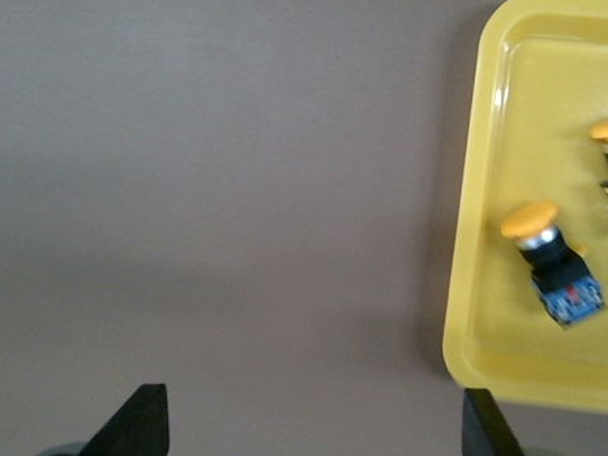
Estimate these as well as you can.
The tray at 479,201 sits 19 cm from the gripper's fingertips.
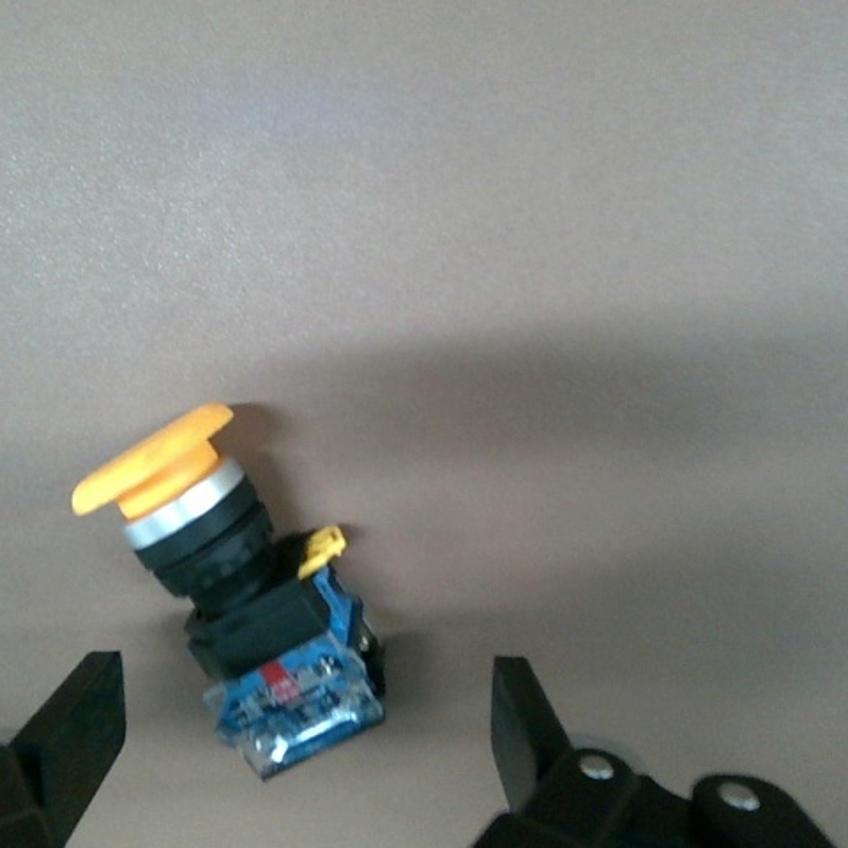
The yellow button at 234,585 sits 4 cm from the gripper's fingertips.
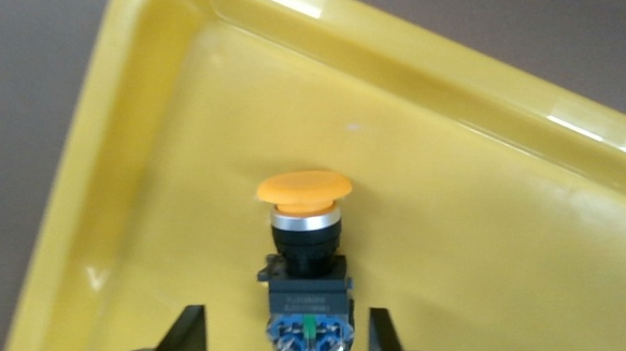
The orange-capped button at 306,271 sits 2 cm from the gripper's fingertips.
